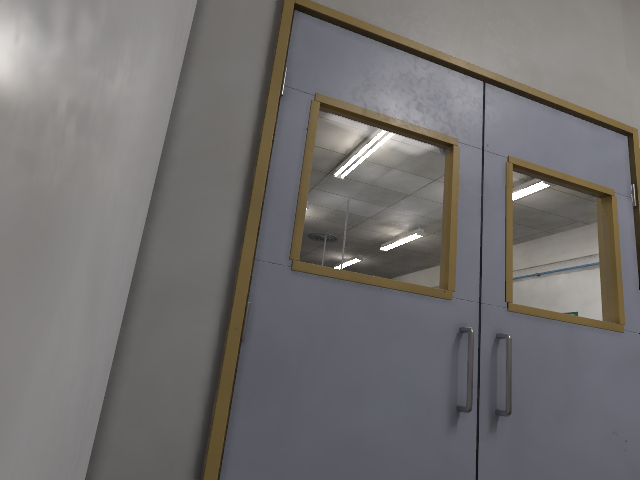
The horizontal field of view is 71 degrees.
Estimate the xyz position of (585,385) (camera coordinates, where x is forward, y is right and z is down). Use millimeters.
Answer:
(1580, 941, 516)

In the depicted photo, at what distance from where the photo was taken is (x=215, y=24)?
1381 millimetres

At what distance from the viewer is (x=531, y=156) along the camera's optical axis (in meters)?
1.73

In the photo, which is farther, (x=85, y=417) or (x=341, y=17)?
(x=341, y=17)

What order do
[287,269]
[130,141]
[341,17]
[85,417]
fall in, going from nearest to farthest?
1. [130,141]
2. [85,417]
3. [287,269]
4. [341,17]

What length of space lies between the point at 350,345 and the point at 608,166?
4.633 feet

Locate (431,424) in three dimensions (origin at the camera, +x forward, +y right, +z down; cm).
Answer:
(133.7, 33.5, 55.4)

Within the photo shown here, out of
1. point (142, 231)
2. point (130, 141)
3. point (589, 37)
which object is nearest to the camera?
point (130, 141)

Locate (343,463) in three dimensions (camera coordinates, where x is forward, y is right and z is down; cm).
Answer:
(121.9, 6.4, 61.1)

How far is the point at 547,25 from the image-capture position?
77.00 inches

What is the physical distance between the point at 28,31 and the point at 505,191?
1669 millimetres

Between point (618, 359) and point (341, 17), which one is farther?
point (618, 359)

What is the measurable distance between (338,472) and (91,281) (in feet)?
3.19

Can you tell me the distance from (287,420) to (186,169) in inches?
29.19

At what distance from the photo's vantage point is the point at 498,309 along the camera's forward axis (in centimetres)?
151.7

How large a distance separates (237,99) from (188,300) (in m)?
0.62

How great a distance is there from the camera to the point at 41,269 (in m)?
0.28

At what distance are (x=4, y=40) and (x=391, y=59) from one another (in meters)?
1.58

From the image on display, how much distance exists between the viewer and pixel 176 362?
1134mm

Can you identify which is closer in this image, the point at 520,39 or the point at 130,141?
the point at 130,141

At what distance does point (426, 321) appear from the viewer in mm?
1407

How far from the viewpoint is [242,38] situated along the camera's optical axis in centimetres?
140.4

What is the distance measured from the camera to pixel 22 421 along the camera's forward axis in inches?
12.53
